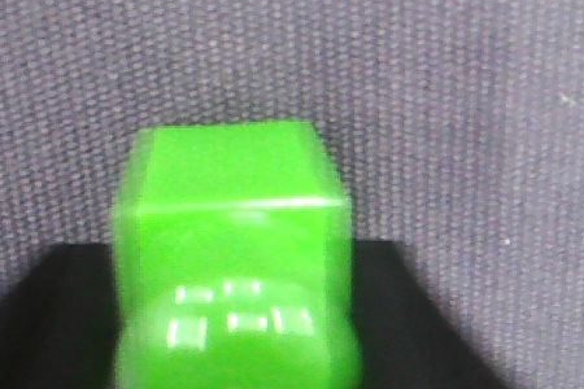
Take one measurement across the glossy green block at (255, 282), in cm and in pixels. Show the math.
True size: about 3.3 cm
Opposite edges: (119, 286), (350, 280)
Apparent size = sqrt((350 - 119)^2 + (286 - 280)^2) = 231 px
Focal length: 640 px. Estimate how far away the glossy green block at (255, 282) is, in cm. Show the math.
Depth = focal length * true size / apparent size = 640 * 3.3 / 231 = 9.1 cm
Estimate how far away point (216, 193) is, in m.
0.089
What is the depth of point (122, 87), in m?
0.115
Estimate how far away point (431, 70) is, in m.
0.114
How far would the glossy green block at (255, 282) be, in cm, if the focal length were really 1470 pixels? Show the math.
Depth = focal length * true size / apparent size = 1470 * 3.3 / 231 = 21.0 cm
